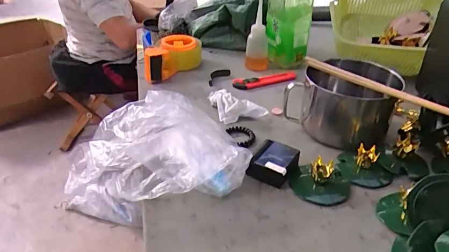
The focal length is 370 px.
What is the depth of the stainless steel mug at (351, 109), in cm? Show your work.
Edge pixels: (284, 90), (404, 90)
True span parallel to the image plane ≈ 18.7 cm
Span in the image = 404 − 284 = 120 px
Depth = focal length × true span / span in the image = 370 × 18.7 / 120 = 57.7 cm
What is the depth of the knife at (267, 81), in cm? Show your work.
Edge pixels: (232, 85), (296, 77)
True span parallel to the image plane ≈ 12.6 cm
Span in the image = √((296 − 232)² + (85 − 77)²) = 64 px
Depth = focal length × true span / span in the image = 370 × 12.6 / 64 = 72.8 cm
